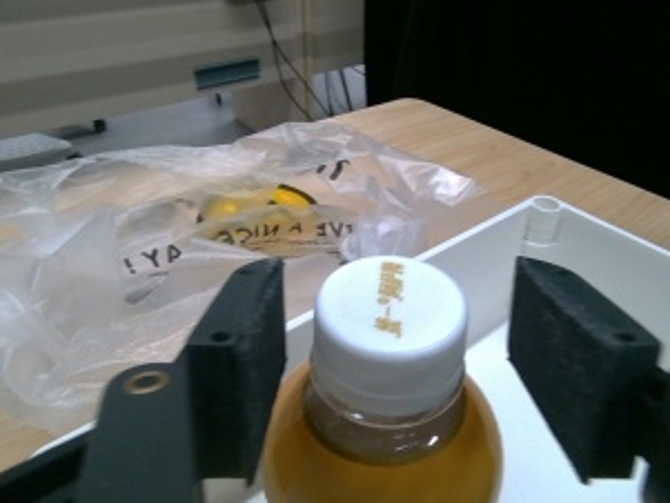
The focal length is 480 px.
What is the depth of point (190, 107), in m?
2.27
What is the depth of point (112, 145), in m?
1.94
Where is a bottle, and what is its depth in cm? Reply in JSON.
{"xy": [381, 457], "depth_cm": 8.0}
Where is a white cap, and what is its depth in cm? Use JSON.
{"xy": [390, 312], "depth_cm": 7.5}
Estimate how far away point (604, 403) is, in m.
0.07
